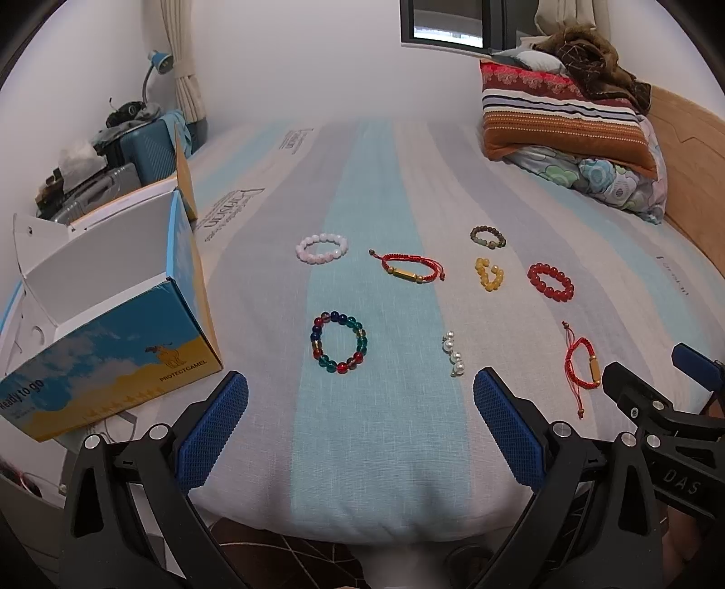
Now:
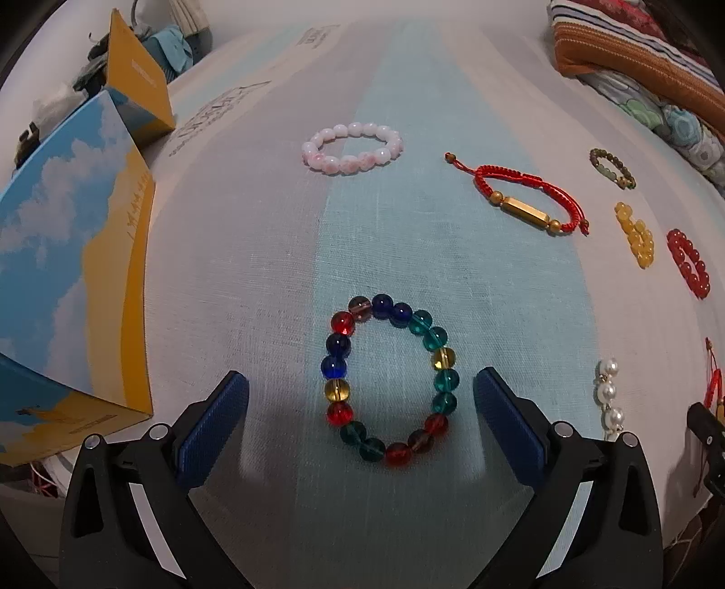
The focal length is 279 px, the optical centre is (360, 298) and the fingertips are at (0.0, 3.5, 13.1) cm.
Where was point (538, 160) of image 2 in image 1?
[428, 243]
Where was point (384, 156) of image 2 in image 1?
[338, 254]
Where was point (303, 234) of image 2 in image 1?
[300, 290]
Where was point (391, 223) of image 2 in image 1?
[340, 283]
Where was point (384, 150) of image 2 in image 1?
[338, 250]
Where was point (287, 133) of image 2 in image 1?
[284, 234]
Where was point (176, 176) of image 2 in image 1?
[215, 254]
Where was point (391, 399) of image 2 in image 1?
[339, 349]
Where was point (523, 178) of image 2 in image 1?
[409, 258]
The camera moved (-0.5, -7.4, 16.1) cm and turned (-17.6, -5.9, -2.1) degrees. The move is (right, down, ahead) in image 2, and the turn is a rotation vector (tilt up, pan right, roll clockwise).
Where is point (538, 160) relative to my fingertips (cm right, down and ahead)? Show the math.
In image 1: (428, 243)
Lens distortion: too large to triangulate
Depth ≈ 16.9 cm
Right of the camera ≈ 14.2 cm
Down from the camera ≈ -11.0 cm
Offset = (right, down, depth) − fingertips = (14.2, -11.0, 16.9) − (0.0, 3.5, 13.1) = (14.2, -14.5, 3.8) cm
Between the fingers? no
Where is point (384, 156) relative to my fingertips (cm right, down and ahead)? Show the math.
In image 1: (338, 254)
Lens distortion: too large to triangulate
Depth ≈ 16.4 cm
Right of the camera ≈ 1.6 cm
Down from the camera ≈ -9.2 cm
Offset = (right, down, depth) − fingertips = (1.6, -9.2, 16.4) − (0.0, 3.5, 13.1) = (1.6, -12.7, 3.3) cm
Between the fingers? no
